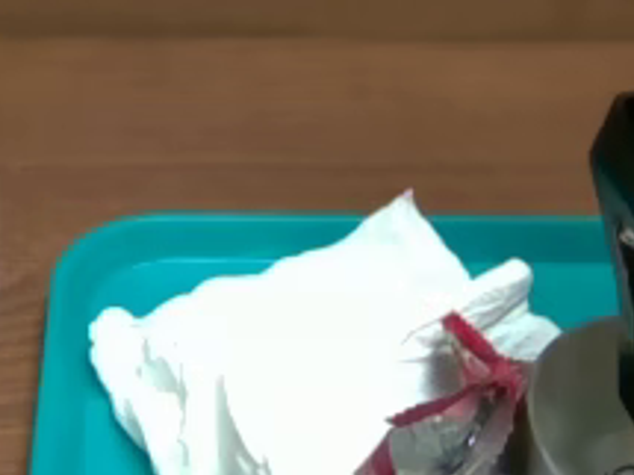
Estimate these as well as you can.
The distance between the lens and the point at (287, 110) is 0.531 m.
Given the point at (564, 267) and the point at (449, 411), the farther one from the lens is the point at (564, 267).
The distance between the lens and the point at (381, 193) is 0.468 m.
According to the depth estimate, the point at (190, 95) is 0.532 m from the camera.
